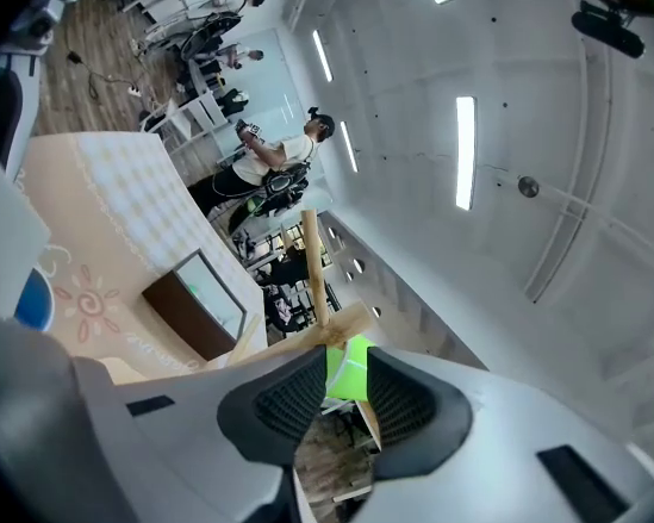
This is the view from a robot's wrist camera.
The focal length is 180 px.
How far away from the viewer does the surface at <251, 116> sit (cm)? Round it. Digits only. 351
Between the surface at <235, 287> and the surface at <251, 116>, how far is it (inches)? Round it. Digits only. 190
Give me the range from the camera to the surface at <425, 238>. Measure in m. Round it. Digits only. 3.09
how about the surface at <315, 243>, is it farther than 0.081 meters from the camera Yes.
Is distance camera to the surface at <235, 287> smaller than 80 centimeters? Yes.
